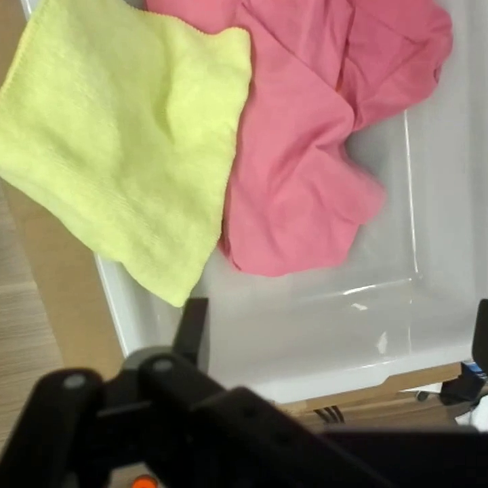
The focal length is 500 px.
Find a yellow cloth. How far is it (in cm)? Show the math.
Pixel: (104, 129)
Endpoints: (12, 62), (227, 177)
Size in the image = √((227 − 12)² + (177 − 62)²) = 244 px
Physical size ≈ 14.1 cm
Distance = focal length × physical size ÷ size in the image = 500 × 14.1 ÷ 244 = 28.9 cm
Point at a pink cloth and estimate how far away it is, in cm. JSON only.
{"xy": [352, 55], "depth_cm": 36.9}
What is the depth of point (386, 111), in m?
0.365
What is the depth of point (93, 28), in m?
0.280
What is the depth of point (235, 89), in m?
0.337
